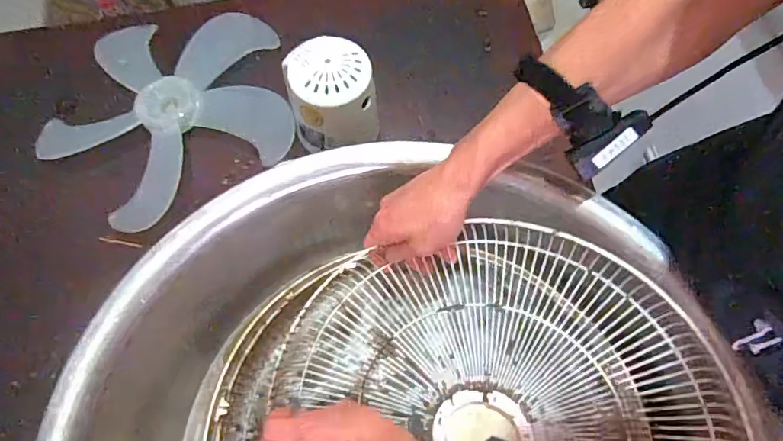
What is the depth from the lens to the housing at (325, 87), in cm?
64.7
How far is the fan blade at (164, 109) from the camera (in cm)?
71.2
